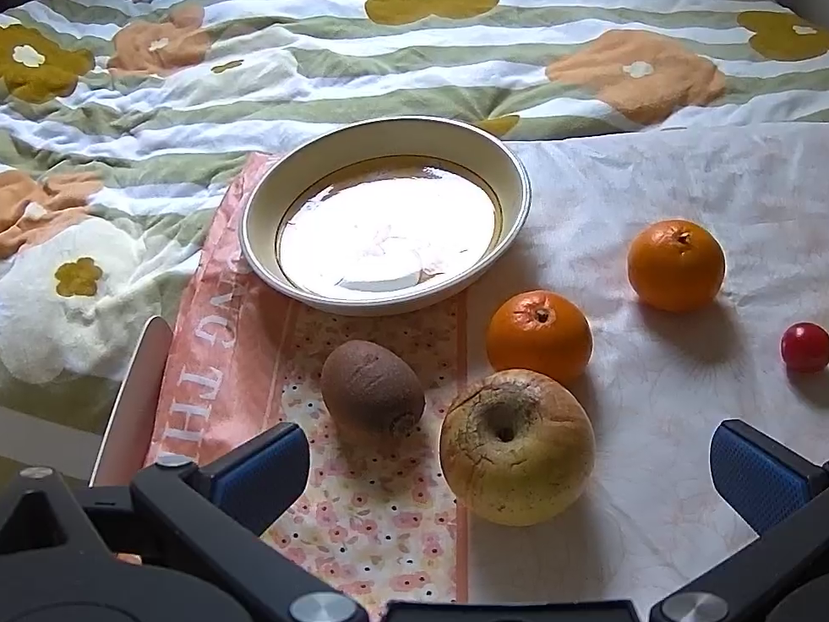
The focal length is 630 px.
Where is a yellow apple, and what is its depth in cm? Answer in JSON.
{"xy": [519, 446], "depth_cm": 26.2}
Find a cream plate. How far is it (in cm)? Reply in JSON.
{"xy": [269, 205], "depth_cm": 43.2}
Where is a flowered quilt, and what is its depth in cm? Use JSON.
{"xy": [269, 53], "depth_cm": 101.1}
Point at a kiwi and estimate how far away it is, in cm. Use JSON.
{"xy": [371, 384], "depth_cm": 31.2}
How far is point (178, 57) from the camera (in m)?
1.058
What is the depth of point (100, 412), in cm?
59.4
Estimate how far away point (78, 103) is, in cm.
93.0
